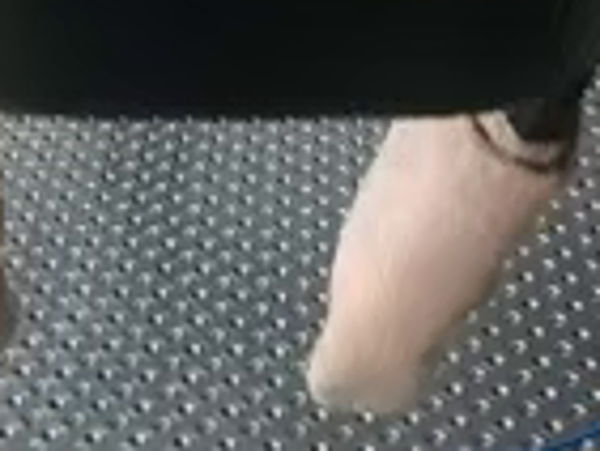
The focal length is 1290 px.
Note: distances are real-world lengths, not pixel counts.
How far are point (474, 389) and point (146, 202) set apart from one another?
21.3 cm

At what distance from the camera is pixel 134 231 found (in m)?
0.692

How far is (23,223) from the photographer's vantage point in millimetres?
697

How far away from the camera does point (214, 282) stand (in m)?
0.659

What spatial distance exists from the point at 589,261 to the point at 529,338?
0.222 ft

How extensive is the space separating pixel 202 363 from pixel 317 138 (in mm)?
199

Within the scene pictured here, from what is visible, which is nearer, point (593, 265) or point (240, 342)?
point (240, 342)

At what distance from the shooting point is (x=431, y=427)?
585mm

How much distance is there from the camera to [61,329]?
62.9 cm

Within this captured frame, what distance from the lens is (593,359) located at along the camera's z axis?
62.3 centimetres

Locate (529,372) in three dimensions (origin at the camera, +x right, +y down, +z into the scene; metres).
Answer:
(0.104, 0.067, 0.615)

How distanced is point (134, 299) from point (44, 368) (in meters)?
0.064

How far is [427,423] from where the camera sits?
1.923 feet

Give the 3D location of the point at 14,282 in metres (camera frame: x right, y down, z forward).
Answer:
(-0.146, 0.030, 0.655)

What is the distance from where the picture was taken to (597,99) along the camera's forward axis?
796 millimetres

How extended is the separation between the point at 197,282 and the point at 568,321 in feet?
0.587

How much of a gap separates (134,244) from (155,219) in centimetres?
2.5

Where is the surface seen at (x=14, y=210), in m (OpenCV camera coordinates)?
(-0.158, -0.008, 0.707)

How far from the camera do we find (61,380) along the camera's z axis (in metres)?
0.600
